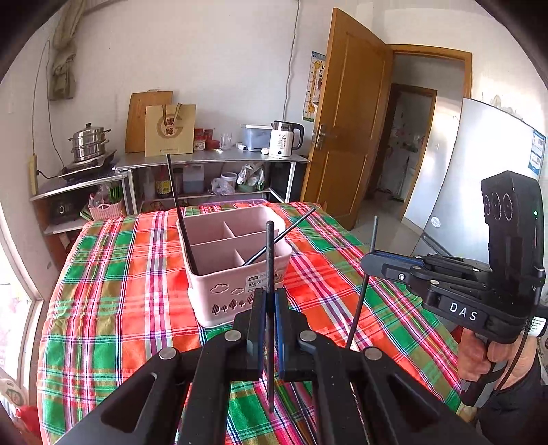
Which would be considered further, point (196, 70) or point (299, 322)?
point (196, 70)

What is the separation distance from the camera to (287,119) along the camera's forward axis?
61.06 inches

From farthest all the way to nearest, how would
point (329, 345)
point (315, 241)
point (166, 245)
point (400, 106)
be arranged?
point (400, 106) > point (315, 241) > point (166, 245) > point (329, 345)

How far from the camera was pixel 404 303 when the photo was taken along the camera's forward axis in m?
0.370

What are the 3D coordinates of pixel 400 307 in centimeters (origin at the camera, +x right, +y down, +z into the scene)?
(26.9, 14.2, 36.2)

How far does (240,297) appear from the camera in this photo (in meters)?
0.295

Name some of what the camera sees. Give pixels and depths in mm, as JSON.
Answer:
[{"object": "pink basket", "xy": [236, 274], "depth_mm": 261}, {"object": "bench", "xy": [102, 308], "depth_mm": 261}]

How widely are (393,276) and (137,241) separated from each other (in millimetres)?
506

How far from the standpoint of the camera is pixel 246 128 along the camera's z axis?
4.256 feet

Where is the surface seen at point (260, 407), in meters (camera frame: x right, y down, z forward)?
(-0.014, 0.210, 0.201)

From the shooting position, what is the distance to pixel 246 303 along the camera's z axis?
311mm

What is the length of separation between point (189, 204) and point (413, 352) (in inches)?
62.73

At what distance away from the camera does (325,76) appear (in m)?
1.021

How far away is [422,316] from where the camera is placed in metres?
0.340

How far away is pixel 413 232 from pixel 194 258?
2.970m

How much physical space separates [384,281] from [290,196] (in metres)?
1.154

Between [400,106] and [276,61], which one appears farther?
[400,106]

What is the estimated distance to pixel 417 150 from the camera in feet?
9.620
